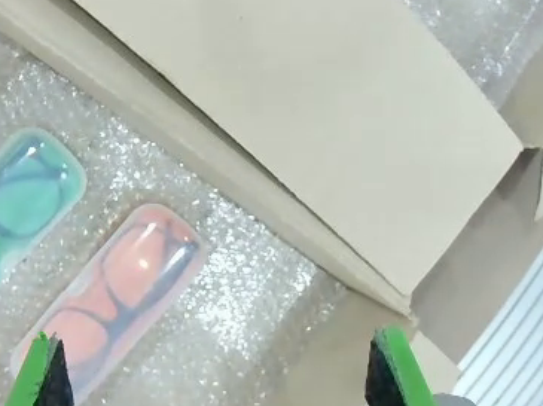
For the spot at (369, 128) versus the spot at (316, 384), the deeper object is the spot at (316, 384).
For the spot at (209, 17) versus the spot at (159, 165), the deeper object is the spot at (159, 165).
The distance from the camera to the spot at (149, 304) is fifteen inches.
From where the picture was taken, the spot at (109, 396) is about fifteen inches away.
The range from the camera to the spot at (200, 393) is sixteen inches.
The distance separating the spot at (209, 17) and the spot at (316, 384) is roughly ten inches.
